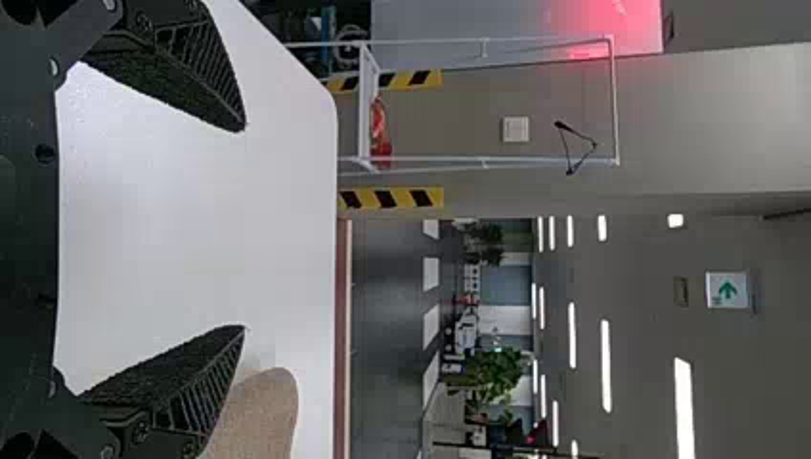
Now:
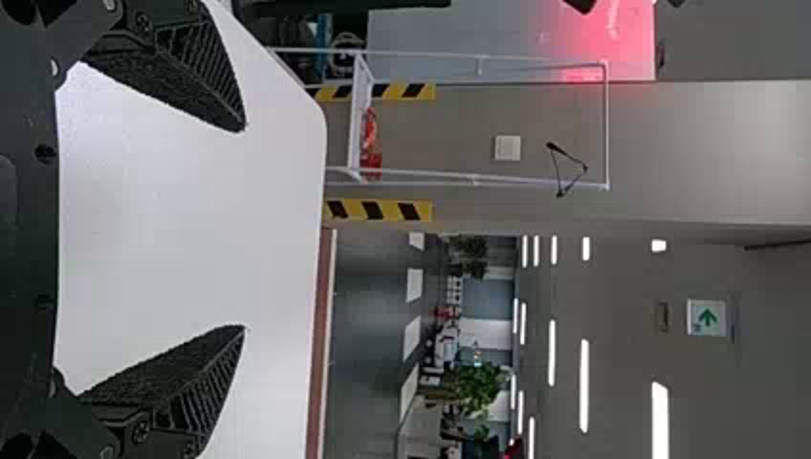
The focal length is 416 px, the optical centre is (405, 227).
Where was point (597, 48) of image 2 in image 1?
[604, 24]
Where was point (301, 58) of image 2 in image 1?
[308, 52]
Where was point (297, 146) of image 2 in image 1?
[312, 129]
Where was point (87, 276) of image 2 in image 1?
[144, 239]
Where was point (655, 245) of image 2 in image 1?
[671, 220]
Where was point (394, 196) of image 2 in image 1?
[406, 183]
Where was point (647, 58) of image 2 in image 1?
[654, 30]
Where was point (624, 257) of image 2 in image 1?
[641, 235]
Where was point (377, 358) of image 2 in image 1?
[397, 348]
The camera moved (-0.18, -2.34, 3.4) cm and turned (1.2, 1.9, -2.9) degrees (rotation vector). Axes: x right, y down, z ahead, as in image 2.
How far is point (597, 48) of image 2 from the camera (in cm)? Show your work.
In image 1: (604, 24)
Lens distortion: small
With the camera's turn undone = (604, 24) rotated by (-1.2, -1.9, 2.9) degrees = (595, 47)
Parallax in x = 595 − 597 = -2 px, too small to triangulate
Estimated depth ≈ 211.5 cm
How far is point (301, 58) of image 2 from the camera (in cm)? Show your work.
In image 1: (308, 52)
Lens distortion: small
With the camera's turn undone = (308, 52) rotated by (-1.2, -1.9, 2.9) degrees = (303, 56)
Parallax in x = 303 − 301 = 2 px, too small to triangulate
Estimated depth ≈ 232.4 cm
